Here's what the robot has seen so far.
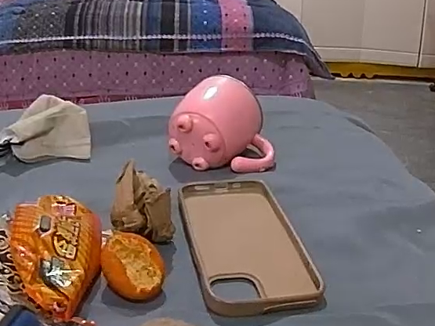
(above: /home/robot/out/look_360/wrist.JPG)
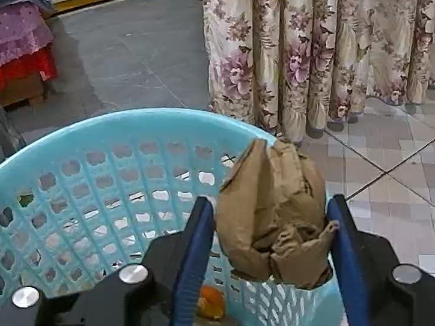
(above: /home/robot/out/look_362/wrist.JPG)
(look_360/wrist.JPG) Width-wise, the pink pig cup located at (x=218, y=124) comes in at 0.089 m.
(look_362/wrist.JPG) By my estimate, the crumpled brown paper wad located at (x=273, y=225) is 0.100 m from the camera.
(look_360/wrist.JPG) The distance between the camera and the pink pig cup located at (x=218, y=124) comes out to 0.426 m.
